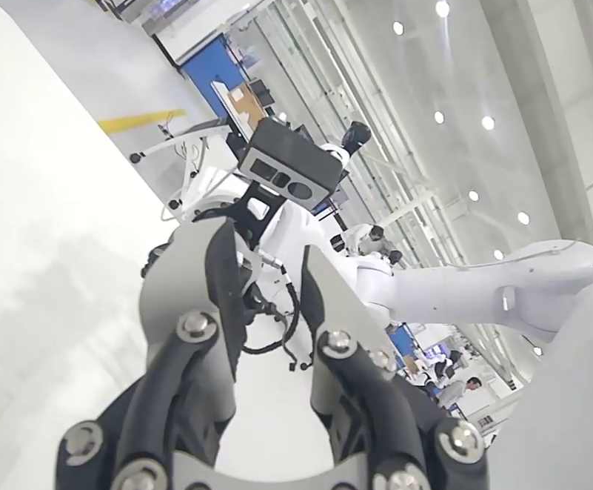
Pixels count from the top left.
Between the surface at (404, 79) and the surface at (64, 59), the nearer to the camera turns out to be the surface at (64, 59).
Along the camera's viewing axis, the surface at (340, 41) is 555 cm out.
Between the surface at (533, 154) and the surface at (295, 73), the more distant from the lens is the surface at (295, 73).
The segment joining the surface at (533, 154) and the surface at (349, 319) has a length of 548 cm.
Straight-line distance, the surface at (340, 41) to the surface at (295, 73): 83 cm.
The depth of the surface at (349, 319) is 10 cm.
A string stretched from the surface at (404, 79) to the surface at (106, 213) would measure 608 cm.
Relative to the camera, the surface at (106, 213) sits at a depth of 51 cm.
